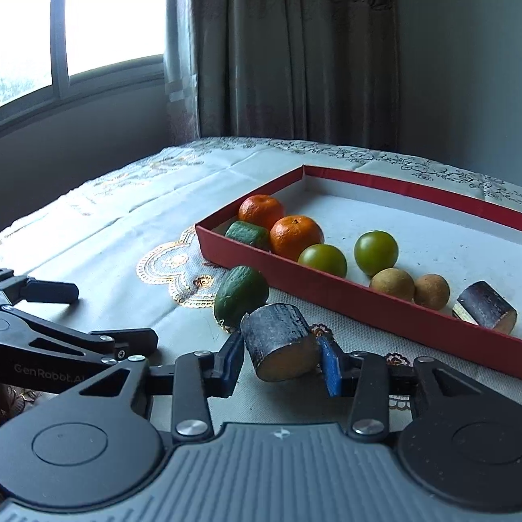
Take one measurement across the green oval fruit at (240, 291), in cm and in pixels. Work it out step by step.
Physical size ≈ 4.1 cm
Edges: (214, 315), (261, 274)
Apparent size = sqrt((261 - 214)^2 + (315 - 274)^2) = 62 px
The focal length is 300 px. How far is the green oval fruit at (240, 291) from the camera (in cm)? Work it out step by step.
Distance from the camera = focal length * physical size / apparent size = 300 * 4.1 / 62 = 19.8 cm
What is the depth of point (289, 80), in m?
0.806
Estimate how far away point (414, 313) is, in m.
0.158
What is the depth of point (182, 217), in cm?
34.0
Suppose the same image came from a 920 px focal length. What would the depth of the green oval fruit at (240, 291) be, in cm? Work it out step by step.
Distance from the camera = focal length * physical size / apparent size = 920 * 4.1 / 62 = 60.8 cm
